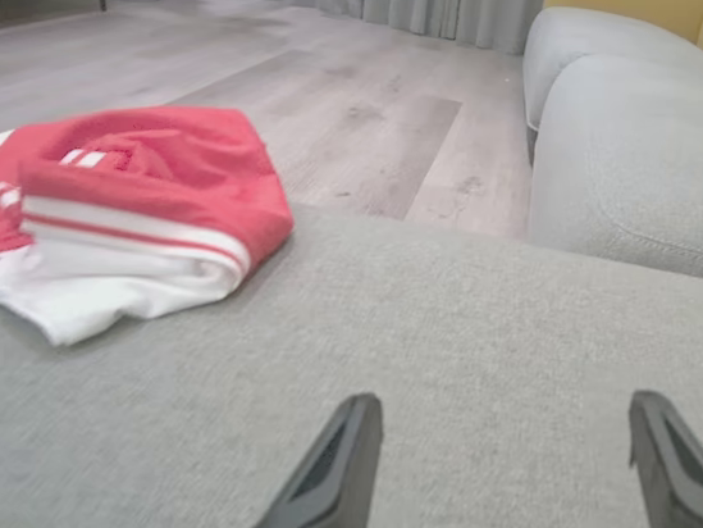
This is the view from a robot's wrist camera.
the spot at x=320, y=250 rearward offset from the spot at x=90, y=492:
16.8 centimeters
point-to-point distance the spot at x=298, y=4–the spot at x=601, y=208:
344.0 centimeters
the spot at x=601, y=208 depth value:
63.3 centimeters
